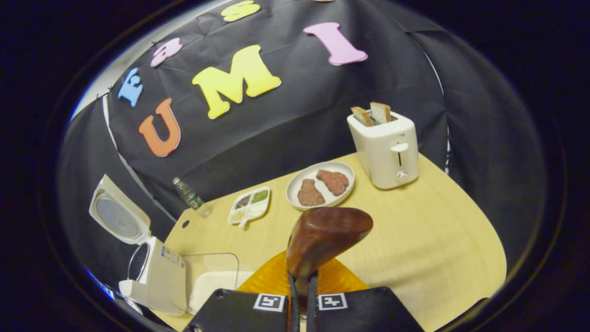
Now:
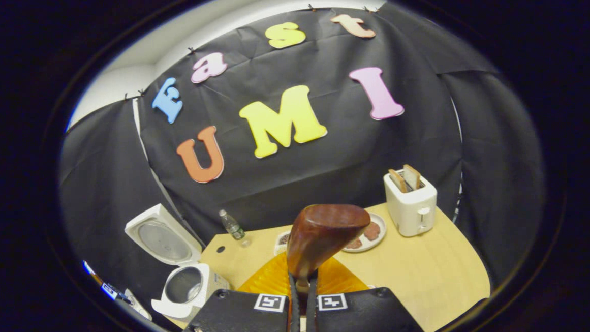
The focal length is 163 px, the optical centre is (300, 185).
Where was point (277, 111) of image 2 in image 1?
[228, 71]
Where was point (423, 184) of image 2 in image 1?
[394, 118]
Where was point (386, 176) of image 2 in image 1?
[350, 117]
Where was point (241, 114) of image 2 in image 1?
[193, 82]
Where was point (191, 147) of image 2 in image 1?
[151, 123]
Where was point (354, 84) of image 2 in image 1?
[309, 37]
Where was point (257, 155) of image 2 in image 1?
[210, 116]
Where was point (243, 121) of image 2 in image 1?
[196, 87]
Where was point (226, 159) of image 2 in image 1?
[182, 127]
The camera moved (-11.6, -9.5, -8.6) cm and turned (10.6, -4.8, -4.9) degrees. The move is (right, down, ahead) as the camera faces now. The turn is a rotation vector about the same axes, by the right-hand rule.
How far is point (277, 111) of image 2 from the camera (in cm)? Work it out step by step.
Match in image 1: (228, 71)
Lens distortion: too large to triangulate
Depth: about 68.6 cm
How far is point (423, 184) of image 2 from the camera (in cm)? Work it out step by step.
Match in image 1: (394, 118)
Lens distortion: too large to triangulate
Depth: about 39.3 cm
